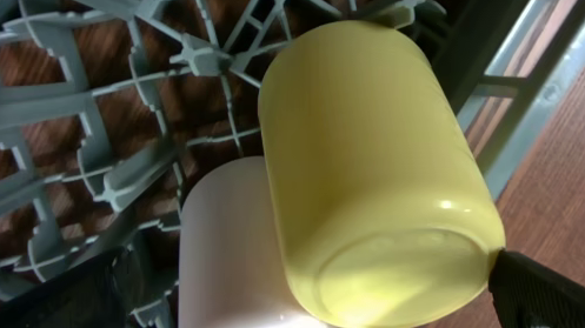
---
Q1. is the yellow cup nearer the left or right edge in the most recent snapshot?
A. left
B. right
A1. B

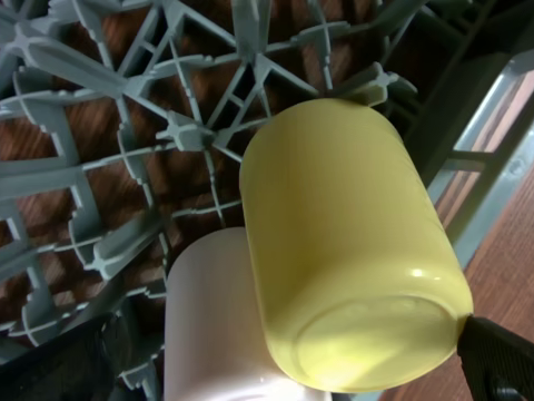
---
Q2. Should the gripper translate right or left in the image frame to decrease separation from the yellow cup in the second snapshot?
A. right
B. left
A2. A

